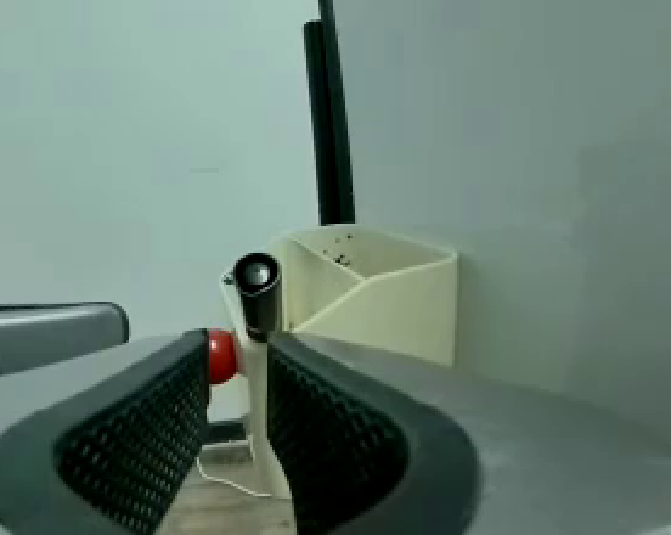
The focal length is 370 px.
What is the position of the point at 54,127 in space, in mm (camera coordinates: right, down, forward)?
(-1034, -465, 1028)

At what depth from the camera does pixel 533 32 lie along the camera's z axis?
4.89 inches

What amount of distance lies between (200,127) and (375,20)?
1.224 meters

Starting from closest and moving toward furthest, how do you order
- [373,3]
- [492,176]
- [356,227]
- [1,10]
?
[492,176], [373,3], [356,227], [1,10]

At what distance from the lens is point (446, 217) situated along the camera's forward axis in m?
0.201

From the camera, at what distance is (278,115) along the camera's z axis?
4.431 feet

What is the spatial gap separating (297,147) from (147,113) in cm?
61.7

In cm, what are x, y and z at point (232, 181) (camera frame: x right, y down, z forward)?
(-38.9, -32.0, 134.4)

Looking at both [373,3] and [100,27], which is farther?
[100,27]

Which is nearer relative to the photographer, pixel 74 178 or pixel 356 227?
pixel 356 227

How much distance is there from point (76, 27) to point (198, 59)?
52.2 centimetres

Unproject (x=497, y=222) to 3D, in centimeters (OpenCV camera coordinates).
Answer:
(7.4, -1.7, 17.1)

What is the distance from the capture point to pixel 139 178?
1.207 m

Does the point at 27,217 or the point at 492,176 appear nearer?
the point at 492,176

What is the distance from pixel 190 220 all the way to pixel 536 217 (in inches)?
52.49

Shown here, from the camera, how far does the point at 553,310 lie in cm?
15.5

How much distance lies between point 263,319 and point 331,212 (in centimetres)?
17.6

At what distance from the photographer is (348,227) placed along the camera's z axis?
29.1 centimetres

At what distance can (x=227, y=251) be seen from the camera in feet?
4.612

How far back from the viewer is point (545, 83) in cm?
12.9

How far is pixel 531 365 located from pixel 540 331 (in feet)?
0.058

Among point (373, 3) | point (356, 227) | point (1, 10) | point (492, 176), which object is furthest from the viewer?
point (1, 10)

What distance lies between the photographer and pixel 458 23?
0.153 metres
